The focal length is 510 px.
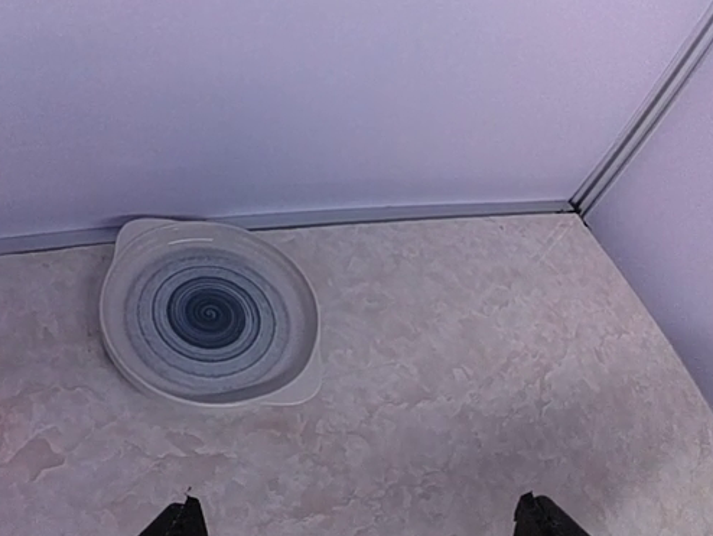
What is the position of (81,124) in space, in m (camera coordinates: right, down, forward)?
(-0.227, -0.119, 0.369)

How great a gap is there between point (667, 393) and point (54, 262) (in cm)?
72.5

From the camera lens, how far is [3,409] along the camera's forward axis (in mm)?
304

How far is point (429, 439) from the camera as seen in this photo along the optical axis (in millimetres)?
421

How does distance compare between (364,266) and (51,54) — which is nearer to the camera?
(51,54)

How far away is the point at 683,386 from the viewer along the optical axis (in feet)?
1.966

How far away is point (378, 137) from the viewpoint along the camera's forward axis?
535 mm

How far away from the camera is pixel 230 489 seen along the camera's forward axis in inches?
13.21

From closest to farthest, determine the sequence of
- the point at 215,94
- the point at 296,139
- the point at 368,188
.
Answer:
the point at 215,94, the point at 296,139, the point at 368,188

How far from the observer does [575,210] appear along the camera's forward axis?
2.789 feet

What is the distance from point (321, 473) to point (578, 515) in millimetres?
254

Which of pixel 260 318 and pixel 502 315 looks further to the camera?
pixel 502 315

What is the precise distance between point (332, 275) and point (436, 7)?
0.912 ft

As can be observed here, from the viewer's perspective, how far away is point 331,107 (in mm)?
473

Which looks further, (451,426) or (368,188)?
(368,188)

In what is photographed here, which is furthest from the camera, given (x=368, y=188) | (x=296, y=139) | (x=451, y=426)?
(x=368, y=188)

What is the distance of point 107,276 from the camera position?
38.2 cm

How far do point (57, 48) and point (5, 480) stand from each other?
0.312 m

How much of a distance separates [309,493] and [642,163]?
0.719 m

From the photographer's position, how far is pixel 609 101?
2.135ft

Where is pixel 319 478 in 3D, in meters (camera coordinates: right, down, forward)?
(-0.028, 0.160, 0.365)

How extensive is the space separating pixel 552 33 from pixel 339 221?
0.326 m

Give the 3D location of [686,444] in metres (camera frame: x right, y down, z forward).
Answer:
(0.418, 0.221, 0.525)
